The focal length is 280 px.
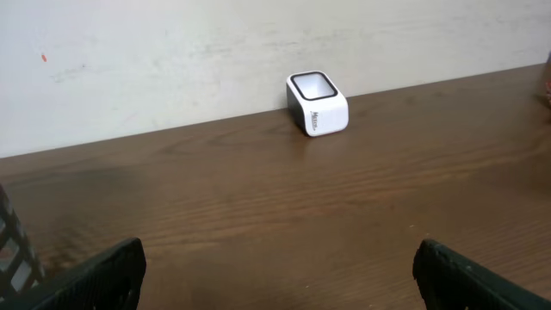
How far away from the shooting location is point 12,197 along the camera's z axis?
412mm

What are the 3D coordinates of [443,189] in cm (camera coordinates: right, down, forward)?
(22.2, 4.5, 37.2)

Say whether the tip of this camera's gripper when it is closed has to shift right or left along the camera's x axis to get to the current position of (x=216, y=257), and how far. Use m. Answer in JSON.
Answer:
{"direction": "left", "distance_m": 0.065}

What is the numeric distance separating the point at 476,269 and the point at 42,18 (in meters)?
0.624

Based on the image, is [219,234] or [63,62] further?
[63,62]

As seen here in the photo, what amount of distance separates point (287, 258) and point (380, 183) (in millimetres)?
177

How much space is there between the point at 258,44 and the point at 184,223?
1.263ft

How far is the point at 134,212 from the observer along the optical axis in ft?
1.213

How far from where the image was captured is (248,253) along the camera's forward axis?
303 mm

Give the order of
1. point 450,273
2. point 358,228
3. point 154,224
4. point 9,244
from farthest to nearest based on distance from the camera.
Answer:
1. point 154,224
2. point 358,228
3. point 9,244
4. point 450,273

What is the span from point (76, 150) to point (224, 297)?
0.453 m

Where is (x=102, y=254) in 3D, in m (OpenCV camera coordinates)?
(-0.049, 0.028, 0.078)

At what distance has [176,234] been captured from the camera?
0.333 m

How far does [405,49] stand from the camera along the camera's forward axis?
0.666 m

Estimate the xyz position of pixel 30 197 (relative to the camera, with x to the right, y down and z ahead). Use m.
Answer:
(-0.367, 0.062, 0.410)

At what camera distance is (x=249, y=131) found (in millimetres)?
556

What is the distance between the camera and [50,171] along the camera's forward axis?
18.43 inches

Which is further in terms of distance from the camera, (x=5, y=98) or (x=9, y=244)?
(x=5, y=98)

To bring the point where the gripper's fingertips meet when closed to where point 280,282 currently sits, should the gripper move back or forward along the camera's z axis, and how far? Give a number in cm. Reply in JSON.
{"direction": "forward", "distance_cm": 17.6}

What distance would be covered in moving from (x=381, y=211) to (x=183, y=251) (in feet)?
0.782

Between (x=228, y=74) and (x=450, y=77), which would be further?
(x=450, y=77)

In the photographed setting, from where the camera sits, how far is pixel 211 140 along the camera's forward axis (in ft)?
1.738

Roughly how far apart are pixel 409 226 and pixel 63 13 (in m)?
0.606

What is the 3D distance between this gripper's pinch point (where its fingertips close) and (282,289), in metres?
0.194

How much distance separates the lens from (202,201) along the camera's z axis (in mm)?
381

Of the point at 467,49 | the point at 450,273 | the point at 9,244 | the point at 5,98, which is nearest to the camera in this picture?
the point at 450,273

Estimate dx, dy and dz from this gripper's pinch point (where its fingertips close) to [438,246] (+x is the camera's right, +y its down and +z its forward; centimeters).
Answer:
(5.0, -0.6, -1.1)
